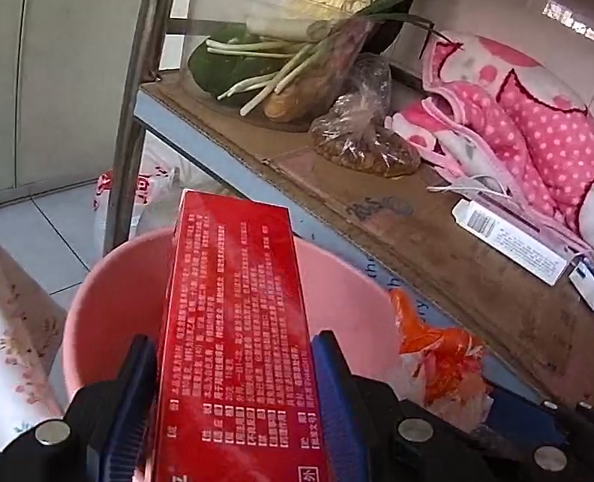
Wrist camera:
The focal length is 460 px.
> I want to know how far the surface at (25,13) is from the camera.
approximately 71.8 cm
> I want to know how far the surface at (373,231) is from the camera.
approximately 38.7 cm
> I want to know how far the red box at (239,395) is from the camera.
approximately 10.7 cm
